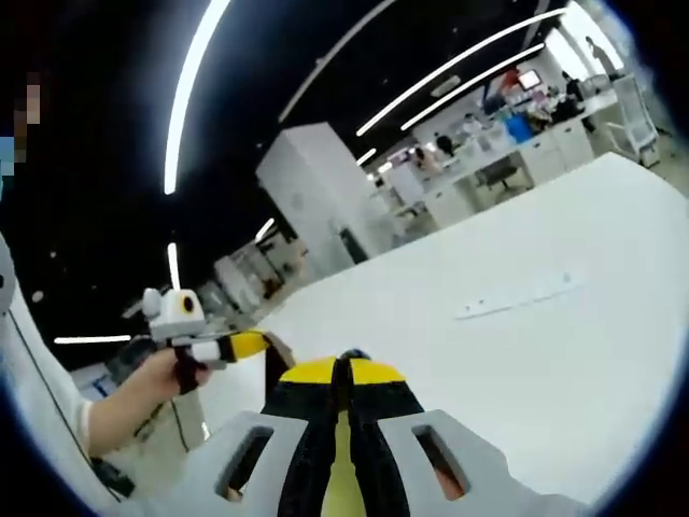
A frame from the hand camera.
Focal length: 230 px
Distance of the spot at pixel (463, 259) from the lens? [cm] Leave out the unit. 63
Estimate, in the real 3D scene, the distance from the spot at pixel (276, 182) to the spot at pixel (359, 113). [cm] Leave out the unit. 222
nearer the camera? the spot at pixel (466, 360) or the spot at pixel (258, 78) spot at pixel (466, 360)
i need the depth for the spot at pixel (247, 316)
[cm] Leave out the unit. 566
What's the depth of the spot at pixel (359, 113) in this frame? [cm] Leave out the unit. 387
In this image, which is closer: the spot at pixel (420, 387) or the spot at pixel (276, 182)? spot at pixel (420, 387)
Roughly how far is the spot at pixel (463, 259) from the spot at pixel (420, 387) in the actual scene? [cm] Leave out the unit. 44
